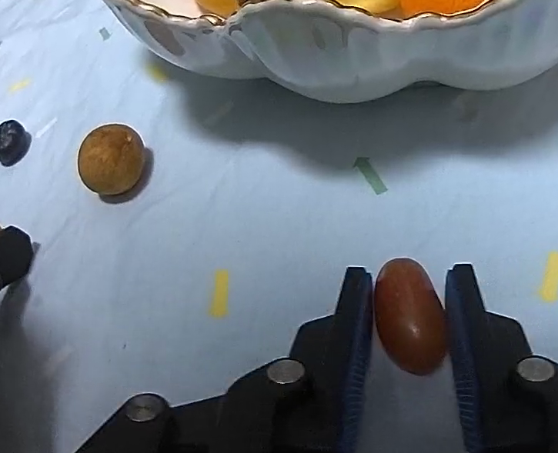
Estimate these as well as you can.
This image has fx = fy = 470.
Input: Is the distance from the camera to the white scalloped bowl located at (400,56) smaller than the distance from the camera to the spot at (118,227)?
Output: yes
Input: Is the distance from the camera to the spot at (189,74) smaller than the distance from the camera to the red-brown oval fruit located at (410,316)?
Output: no
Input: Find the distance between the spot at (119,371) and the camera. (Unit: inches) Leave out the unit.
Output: 5
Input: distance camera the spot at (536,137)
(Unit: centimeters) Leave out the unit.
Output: 14
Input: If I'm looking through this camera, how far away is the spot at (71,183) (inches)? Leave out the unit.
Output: 7
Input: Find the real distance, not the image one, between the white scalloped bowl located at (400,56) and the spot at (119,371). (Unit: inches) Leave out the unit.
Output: 5
